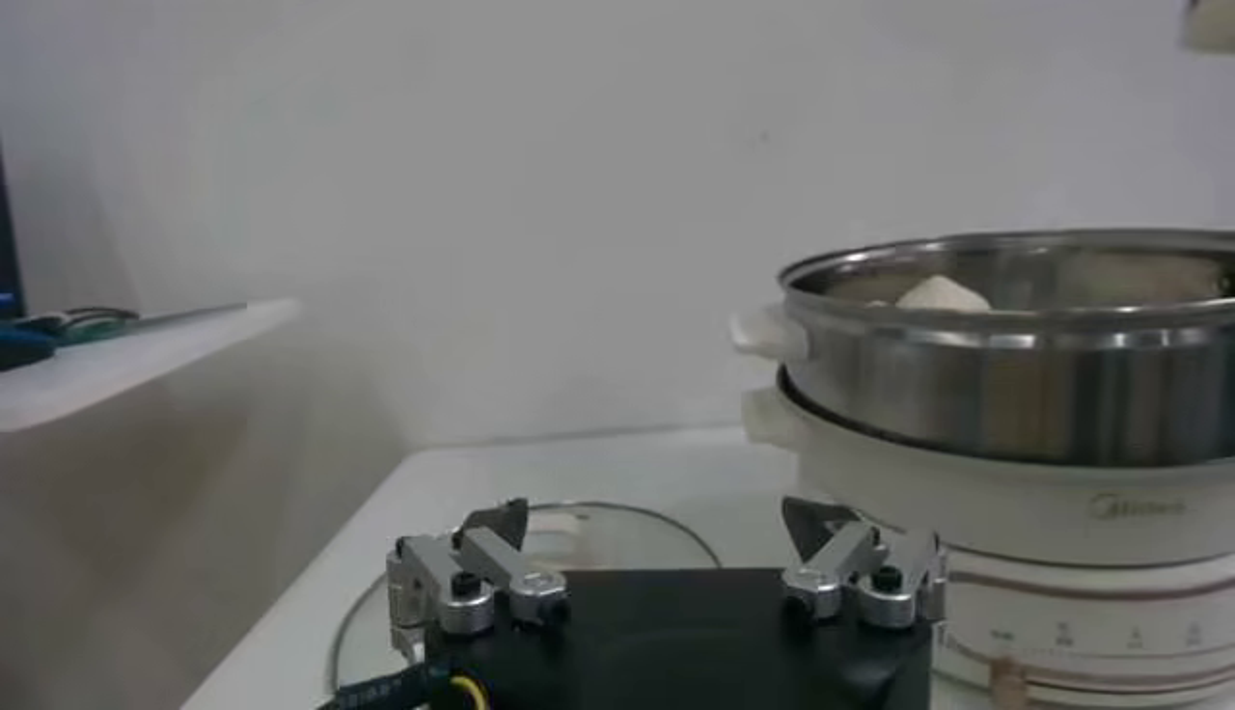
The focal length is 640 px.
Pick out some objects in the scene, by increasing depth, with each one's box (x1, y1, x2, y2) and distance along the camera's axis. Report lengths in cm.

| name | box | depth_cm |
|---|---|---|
| stainless steel steamer pot | [731, 230, 1235, 467] | 26.8 |
| white electric cooker | [743, 388, 1235, 708] | 29.5 |
| white shelf | [0, 299, 299, 432] | 40.5 |

